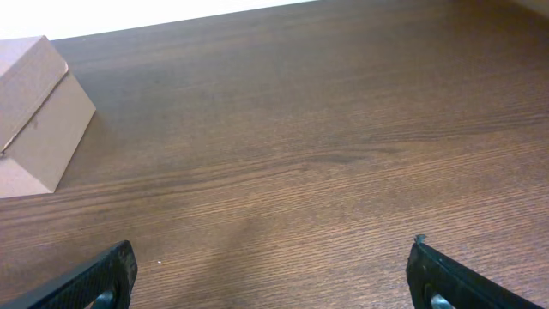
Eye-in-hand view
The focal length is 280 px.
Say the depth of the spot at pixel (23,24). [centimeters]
50 centimeters
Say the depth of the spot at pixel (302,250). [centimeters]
22 centimeters
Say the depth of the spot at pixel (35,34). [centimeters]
51 centimeters
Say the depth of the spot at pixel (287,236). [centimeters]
23 centimeters
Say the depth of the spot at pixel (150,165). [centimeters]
29 centimeters
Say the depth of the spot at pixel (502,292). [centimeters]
6 centimeters
